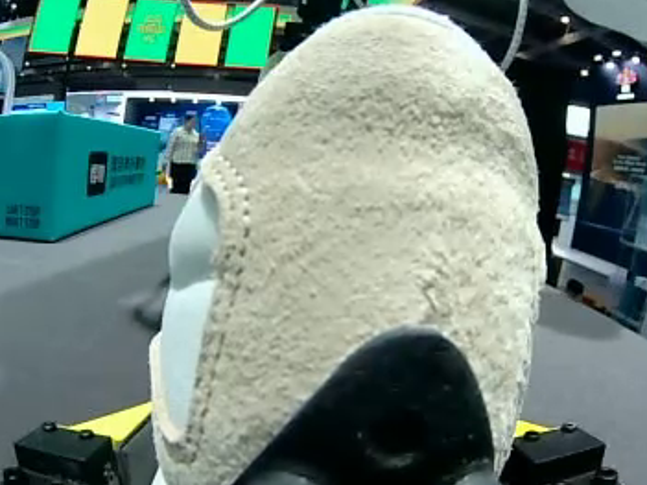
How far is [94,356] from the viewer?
163 millimetres

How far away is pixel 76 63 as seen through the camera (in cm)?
490.3

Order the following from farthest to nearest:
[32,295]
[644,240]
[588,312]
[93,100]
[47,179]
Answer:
[93,100] → [644,240] → [588,312] → [47,179] → [32,295]

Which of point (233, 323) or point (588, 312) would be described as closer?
point (233, 323)

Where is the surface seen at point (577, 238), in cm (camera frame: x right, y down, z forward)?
(348.4, -10.8, 454.4)

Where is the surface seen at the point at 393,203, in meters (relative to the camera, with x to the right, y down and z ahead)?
(0.010, -0.006, 0.056)

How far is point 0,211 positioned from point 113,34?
6251 mm

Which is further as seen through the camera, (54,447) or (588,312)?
(588,312)

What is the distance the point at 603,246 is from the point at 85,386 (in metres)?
5.389

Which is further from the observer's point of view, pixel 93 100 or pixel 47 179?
pixel 93 100

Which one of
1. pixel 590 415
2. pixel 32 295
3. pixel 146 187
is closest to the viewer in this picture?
pixel 590 415

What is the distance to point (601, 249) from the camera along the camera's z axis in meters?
4.088

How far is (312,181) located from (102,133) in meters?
0.486

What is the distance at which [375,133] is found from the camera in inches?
2.25

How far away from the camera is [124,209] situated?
0.545 meters

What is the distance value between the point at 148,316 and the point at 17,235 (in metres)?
0.264

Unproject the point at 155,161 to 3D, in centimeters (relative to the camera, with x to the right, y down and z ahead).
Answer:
(-30.7, -15.3, 66.4)

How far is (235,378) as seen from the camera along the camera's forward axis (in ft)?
0.174

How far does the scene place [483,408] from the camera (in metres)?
0.051

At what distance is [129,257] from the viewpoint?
33.9 cm

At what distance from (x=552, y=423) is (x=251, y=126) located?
0.186 metres

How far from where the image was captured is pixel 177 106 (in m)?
5.755

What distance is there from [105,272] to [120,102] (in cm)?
636.8
